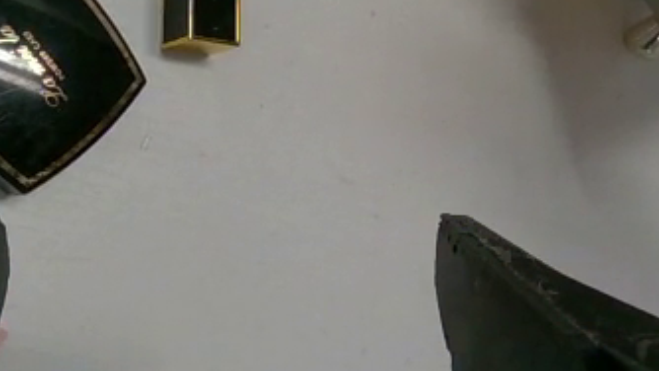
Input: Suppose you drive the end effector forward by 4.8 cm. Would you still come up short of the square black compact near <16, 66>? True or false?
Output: True.
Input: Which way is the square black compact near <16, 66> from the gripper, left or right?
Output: From the hand's current position, the square black compact near <16, 66> is to the left.
